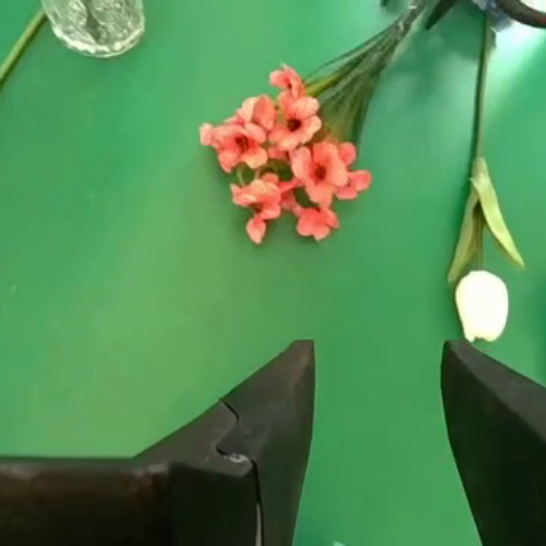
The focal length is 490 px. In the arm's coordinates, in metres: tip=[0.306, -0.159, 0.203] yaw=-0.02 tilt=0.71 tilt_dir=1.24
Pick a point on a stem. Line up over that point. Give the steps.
Stem: pixel (18, 47)
Spot straight below the gripper: (250, 414)
Offset right in the picture ≈ -0.170 m
Offset up in the picture ≈ 0.240 m
Picture right, in the arm's axes = (cos(yaw), sin(yaw)) = (cos(-0.02), sin(-0.02)) = (1.000, -0.020)
Picture up, in the arm's axes = (-sin(yaw), cos(yaw)) = (0.020, 1.000)
Move = offset right × picture right + offset up × picture up = -0.170 × (1.000, -0.020) + 0.240 × (0.020, 1.000) = (-0.165, 0.243) m
New position = tip + move = (0.306, -0.159) + (-0.165, 0.243) = (0.141, 0.084) m
Length of the move = √((-0.165)² + 0.243²) = 0.294 m
Lined up before moving (within 0.02 m)? 0.294 ≥ 0.02, so no
